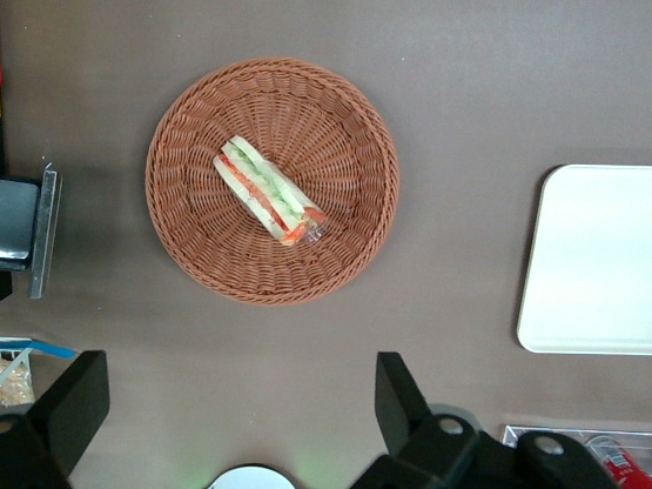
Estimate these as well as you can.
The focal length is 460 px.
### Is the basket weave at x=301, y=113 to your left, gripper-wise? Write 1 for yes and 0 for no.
0

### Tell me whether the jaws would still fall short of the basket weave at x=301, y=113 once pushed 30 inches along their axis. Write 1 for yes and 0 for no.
0

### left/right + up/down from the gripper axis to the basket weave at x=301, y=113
1.6 inches right and 4.2 inches up

